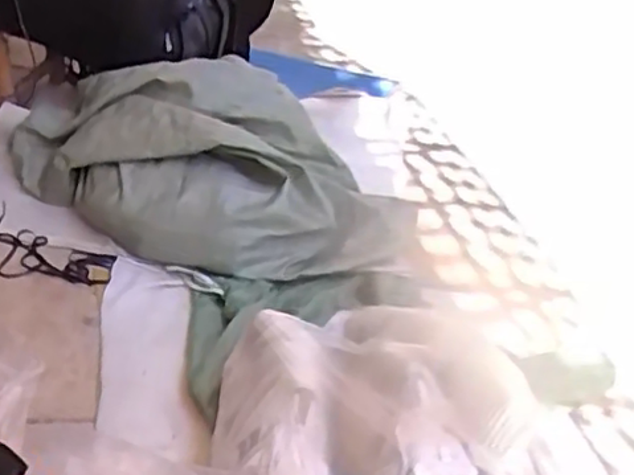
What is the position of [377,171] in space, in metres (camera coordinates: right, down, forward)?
(0.136, -0.154, 1.936)

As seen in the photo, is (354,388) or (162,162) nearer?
(354,388)

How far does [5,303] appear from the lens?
1.231m

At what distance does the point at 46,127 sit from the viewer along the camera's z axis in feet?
5.300

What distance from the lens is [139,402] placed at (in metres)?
1.098

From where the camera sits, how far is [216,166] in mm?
1425

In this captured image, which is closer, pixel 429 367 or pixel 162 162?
pixel 429 367

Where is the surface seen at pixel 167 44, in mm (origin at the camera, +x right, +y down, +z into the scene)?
(-371, -464, 1854)

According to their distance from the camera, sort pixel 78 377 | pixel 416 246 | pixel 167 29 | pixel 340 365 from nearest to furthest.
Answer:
pixel 340 365
pixel 78 377
pixel 416 246
pixel 167 29

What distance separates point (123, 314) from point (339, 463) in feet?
1.790

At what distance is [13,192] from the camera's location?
5.142 ft

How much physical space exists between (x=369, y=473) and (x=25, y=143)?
1153 millimetres

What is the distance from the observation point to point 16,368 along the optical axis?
0.914 metres

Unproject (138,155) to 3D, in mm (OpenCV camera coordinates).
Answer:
(-353, -161, 1455)

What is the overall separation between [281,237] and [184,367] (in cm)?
32.2

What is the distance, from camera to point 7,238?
1388mm

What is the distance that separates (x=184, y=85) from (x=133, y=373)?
68.1 centimetres

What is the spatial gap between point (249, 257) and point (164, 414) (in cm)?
40.1

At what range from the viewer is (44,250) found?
1.381 m

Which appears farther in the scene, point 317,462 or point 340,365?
point 340,365

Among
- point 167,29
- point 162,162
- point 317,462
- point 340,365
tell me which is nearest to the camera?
point 317,462

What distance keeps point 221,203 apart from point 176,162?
5.09 inches

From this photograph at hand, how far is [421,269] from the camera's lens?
5.097 feet
